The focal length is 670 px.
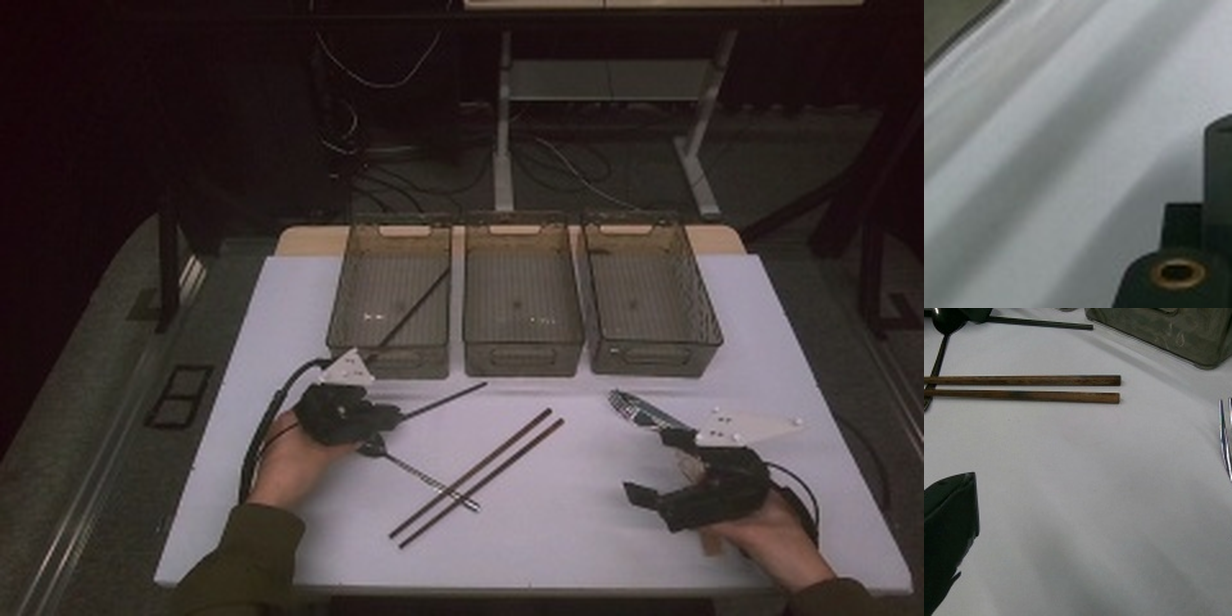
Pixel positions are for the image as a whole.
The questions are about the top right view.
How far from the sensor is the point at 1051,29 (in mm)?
132

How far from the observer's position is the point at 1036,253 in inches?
4.49

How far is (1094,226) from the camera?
4.51 inches

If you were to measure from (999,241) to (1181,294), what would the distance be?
0.05 m

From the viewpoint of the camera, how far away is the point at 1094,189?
0.12m

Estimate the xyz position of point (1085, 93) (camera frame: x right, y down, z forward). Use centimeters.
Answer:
(0.2, -1.1, 12.5)

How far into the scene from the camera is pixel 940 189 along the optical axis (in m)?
0.12

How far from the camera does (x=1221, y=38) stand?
0.13 m

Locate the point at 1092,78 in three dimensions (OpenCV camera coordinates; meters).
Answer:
(0.003, -0.014, 0.126)

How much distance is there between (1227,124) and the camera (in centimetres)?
9.9

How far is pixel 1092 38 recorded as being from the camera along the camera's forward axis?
0.13m

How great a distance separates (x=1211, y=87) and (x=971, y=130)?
0.143ft

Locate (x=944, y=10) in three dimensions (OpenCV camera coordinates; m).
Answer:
(-0.022, -0.025, 0.120)

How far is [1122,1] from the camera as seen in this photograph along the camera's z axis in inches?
5.22
